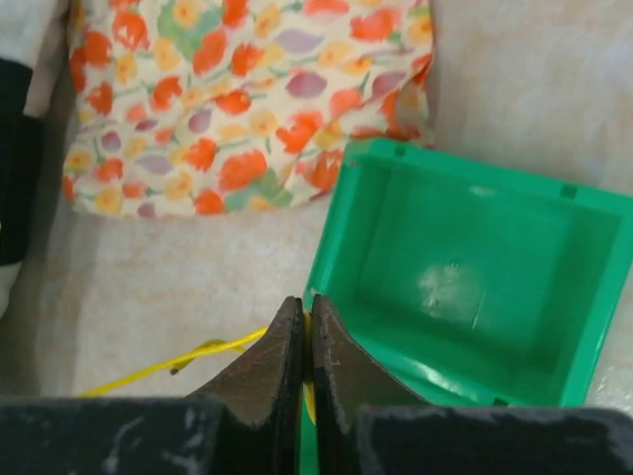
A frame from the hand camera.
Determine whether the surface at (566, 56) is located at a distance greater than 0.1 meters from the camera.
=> yep
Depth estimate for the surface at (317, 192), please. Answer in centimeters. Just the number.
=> 36.4
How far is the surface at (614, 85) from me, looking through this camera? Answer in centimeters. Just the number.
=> 29.1
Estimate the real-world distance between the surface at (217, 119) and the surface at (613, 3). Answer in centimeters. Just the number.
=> 29.3
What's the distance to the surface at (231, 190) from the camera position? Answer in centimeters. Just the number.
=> 38.7
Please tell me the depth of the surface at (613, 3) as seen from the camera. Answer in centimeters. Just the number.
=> 29.3
